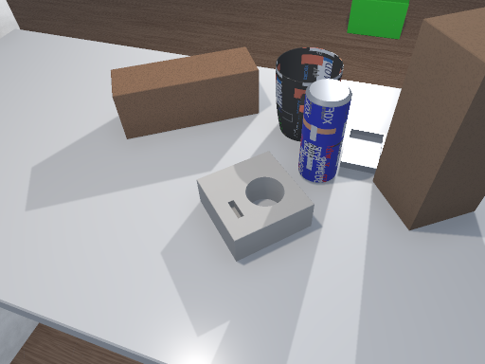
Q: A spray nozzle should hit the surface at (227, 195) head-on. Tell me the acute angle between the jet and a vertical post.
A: 1 deg
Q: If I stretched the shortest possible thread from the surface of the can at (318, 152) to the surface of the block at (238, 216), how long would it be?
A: 0.03m
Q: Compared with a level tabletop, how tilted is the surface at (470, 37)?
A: 0 deg
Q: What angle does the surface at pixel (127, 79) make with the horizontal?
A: 0 deg
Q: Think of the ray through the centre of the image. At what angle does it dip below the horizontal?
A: 48 deg
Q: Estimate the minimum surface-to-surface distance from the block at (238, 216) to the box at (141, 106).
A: 0.13m
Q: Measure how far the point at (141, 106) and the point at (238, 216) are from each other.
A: 0.24m
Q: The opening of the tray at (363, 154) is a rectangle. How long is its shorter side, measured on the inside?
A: 0.05m
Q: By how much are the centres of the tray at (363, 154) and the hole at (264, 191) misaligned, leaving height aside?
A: 0.18m
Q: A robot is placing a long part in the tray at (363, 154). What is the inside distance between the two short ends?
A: 0.07m
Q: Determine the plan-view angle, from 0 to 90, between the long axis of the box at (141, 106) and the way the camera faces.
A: 77 deg
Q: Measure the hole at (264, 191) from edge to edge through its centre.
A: 0.05m
